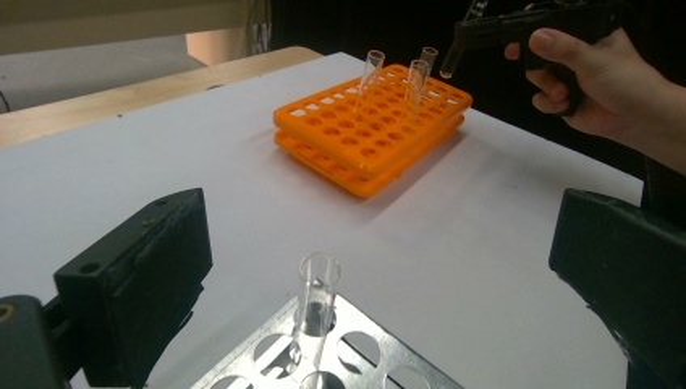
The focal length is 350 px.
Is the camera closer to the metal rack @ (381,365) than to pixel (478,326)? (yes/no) Yes
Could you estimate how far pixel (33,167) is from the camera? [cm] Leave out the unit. 29.9
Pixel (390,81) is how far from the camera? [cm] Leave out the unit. 44.5
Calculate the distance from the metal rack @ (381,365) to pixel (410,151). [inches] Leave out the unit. 9.4
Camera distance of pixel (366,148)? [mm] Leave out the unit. 318
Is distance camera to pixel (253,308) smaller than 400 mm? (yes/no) Yes
